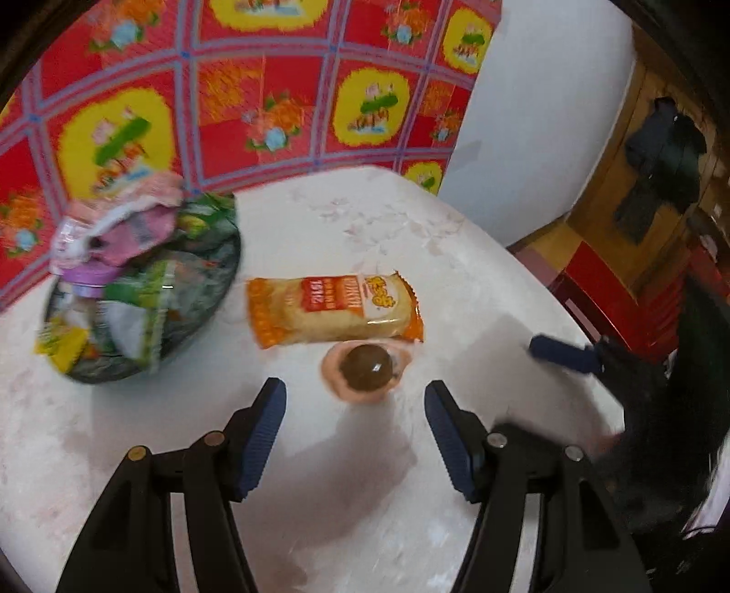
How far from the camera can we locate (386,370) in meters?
0.140

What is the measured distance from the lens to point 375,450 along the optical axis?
125 mm

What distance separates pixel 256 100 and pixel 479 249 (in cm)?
26.0

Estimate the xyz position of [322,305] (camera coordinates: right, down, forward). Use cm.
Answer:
(-1.7, -0.3, 15.1)

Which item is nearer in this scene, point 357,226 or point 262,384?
point 262,384

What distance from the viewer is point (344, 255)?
20.8cm

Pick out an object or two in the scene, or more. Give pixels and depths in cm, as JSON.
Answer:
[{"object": "round brown sweet", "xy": [367, 374], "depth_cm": 13.7}, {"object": "red patterned cloth", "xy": [256, 91], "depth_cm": 19.5}, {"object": "plate", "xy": [201, 303], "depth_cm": 14.7}, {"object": "orange wafer pack", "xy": [333, 308], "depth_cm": 15.0}]

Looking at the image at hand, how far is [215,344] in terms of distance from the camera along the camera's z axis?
0.148 metres

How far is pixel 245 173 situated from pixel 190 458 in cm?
28.4

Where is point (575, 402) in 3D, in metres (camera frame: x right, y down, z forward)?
(0.168, 0.069, 0.154)

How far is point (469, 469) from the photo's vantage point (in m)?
0.067

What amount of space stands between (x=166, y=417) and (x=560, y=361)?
249mm

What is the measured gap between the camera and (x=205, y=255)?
0.163 metres

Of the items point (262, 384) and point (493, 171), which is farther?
point (493, 171)

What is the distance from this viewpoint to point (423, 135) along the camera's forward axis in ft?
1.205

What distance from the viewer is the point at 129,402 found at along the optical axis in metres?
0.113

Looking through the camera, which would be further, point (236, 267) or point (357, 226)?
point (357, 226)

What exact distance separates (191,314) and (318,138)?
0.253 metres
